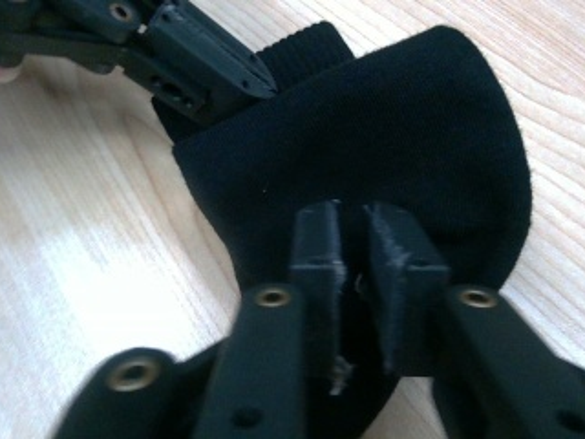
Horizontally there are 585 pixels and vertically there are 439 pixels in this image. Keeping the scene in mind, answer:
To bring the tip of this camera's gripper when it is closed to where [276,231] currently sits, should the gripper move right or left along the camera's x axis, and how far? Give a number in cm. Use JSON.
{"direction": "left", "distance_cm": 1.8}

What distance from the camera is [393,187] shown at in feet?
0.304

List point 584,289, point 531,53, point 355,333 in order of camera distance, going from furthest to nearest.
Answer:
point 531,53, point 584,289, point 355,333

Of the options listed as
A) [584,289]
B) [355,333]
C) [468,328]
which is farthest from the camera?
[584,289]

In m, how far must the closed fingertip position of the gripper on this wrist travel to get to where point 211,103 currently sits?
0.058

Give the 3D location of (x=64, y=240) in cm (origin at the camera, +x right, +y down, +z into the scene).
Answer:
(-7.1, 0.7, 12.6)

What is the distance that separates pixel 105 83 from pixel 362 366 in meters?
0.140

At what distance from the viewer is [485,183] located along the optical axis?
0.088 metres

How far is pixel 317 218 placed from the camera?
0.088m

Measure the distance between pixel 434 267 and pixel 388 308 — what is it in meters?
0.013

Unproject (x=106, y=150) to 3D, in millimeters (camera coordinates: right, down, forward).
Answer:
(-64, -24, 141)

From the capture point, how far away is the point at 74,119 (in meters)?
0.148

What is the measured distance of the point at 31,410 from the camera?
0.105 m

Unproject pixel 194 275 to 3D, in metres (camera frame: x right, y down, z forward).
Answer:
(-0.029, 0.017, 0.119)

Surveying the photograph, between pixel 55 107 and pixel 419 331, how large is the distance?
0.151 m

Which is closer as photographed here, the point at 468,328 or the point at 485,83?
the point at 468,328

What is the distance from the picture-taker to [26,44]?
0.317ft

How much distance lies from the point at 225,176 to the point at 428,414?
0.077 metres

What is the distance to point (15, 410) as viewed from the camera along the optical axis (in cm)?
10.5

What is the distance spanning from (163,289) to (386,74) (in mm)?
84

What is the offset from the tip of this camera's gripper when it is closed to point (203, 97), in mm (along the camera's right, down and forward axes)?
(-39, -43, 2)

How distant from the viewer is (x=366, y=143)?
9.2cm

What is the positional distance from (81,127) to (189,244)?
2.55 inches

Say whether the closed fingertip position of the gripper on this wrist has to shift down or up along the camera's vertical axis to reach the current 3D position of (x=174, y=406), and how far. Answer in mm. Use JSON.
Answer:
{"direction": "down", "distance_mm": 17}

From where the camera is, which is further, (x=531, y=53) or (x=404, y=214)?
(x=531, y=53)

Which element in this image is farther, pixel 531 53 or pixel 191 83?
pixel 531 53

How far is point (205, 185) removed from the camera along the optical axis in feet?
0.320
